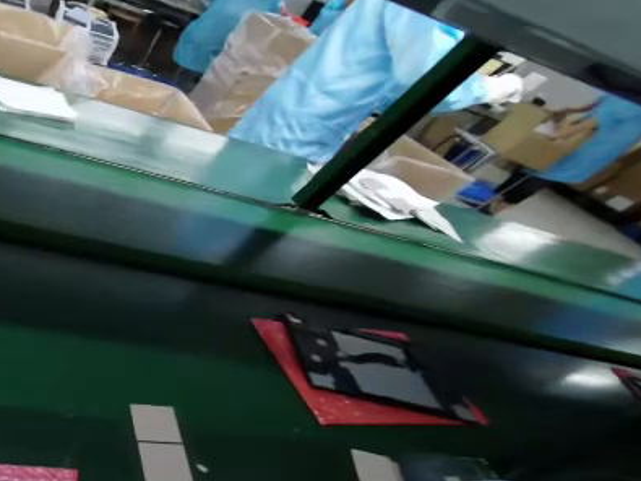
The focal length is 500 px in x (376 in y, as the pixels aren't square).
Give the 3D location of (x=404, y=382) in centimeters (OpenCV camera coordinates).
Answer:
(11.2, 26.1, 81.5)

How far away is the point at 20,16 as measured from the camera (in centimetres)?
134.5

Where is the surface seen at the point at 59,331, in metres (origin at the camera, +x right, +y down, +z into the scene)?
(-0.240, 0.115, 0.464)

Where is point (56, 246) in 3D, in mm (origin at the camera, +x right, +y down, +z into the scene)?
(-300, -2, 583)

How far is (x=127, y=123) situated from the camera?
1235 mm

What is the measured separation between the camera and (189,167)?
1.556 metres

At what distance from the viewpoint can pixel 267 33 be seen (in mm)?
3622

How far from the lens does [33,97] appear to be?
3.185 feet

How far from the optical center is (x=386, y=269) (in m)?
1.532

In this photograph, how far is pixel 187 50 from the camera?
461.7 centimetres

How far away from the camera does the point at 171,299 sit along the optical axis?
24.87 inches

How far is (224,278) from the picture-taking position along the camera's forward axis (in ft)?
2.500
